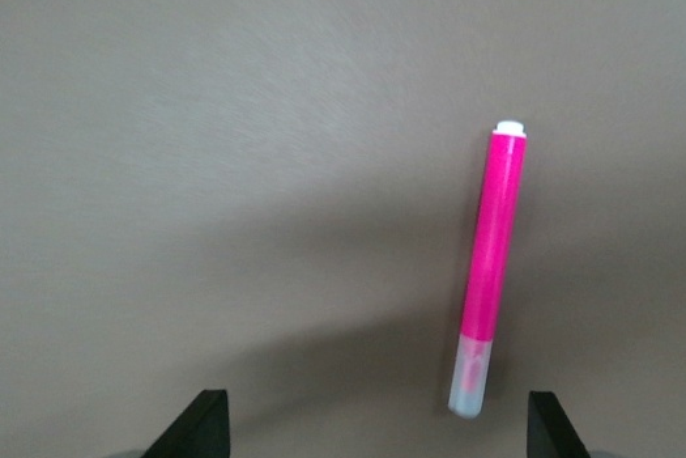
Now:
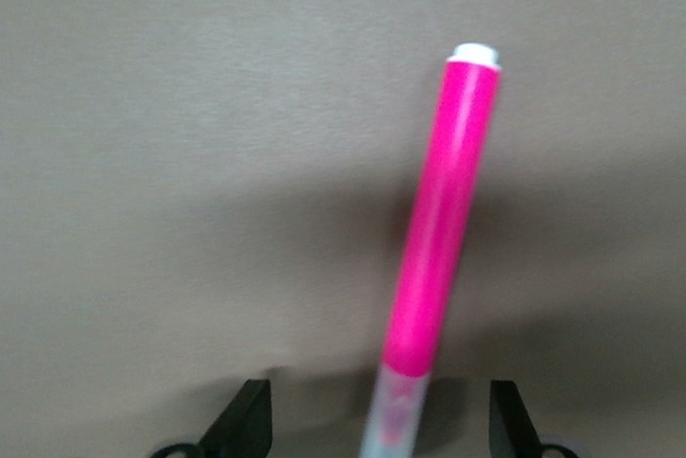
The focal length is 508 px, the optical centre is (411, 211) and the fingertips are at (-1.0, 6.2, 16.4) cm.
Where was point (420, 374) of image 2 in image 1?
[488, 340]
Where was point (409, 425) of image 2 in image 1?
[482, 376]
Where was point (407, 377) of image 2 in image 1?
[479, 342]
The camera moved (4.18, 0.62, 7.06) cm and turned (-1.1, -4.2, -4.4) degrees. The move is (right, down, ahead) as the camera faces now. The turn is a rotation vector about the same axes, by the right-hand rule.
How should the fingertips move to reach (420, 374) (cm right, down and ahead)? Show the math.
Same point in image 1: (488, 340)
Lens distortion: small
Without the rotation = (488, 340) rotated by (1.1, 4.2, 4.4) degrees = (516, 338)
Shift in x = 516 − 420 = 96 px
Pixels from centre = 516 − 411 = 105 px
Depth = (focal length × move right − pixels from centre × move ahead) / shift = (508 × 4.18 − 105 × 7.06) / 96 = (2123.44 − 741.3) / 96 = 1382.14 / 96 = 14.4 cm
Right of the camera = (x − centre x) × depth / focal length = (420 − 411) × 14.4 / 508 = 0.3 cm
Down from the camera = (y − centre y) × depth / focal length = (374 − 211) × 14.4 / 508 = 4.6 cm
From the fingertips = (right, down, depth) − fingertips = (0.3, 4.6, 14.4) − (-1.0, 6.2, 16.4) = (1.3, -1.6, -2.0) cm
Between the fingers? maybe
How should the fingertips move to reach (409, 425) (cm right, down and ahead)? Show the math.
Same point in image 1: (482, 376)
Lens distortion: small
Without the rotation = (482, 376) rotated by (1.1, 4.2, 4.4) degrees = (507, 374)
Shift in x = 507 − 409 = 98 px
Pixels from centre = 507 − 411 = 96 px
Depth = (focal length × move right − pixels from centre × move ahead) / shift = (508 × 4.18 − 96 × 7.06) / 98 = (2123.44 − 677.76) / 98 = 1445.68 / 98 = 14.8 cm
Right of the camera = (x − centre x) × depth / focal length = (409 − 411) × 14.8 / 508 = -0.1 cm
Down from the camera = (y − centre y) × depth / focal length = (425 − 211) × 14.8 / 508 = 6.2 cm
From the fingertips = (right, down, depth) − fingertips = (-0.1, 6.2, 14.8) − (-1.0, 6.2, 16.4) = (0.9, 0.0, -1.6) cm
Between the fingers? yes
